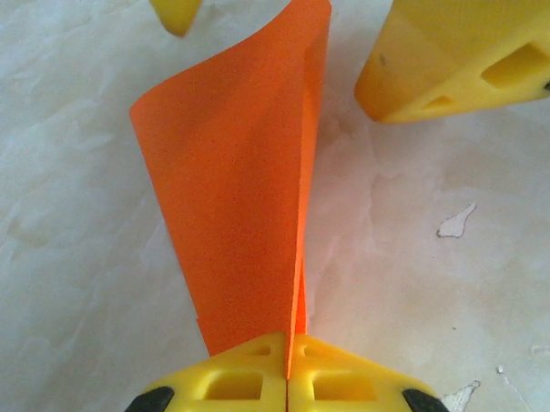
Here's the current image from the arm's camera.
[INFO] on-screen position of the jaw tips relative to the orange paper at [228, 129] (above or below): below
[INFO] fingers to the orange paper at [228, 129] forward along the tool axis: 3.1 in
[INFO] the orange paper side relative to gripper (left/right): left
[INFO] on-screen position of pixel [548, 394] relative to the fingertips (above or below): below
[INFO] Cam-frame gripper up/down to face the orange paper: up
